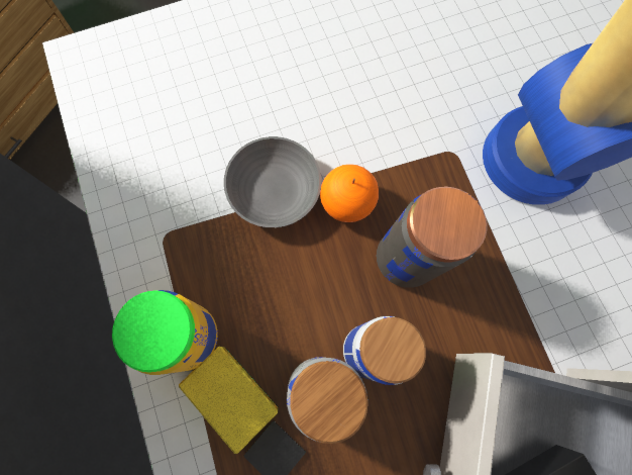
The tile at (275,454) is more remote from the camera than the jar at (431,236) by 70 mm.
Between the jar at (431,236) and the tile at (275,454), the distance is 296 mm.
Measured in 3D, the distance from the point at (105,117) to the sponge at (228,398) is 418 mm.
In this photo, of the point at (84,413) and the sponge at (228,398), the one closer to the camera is the sponge at (228,398).
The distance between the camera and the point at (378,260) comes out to 518 mm.
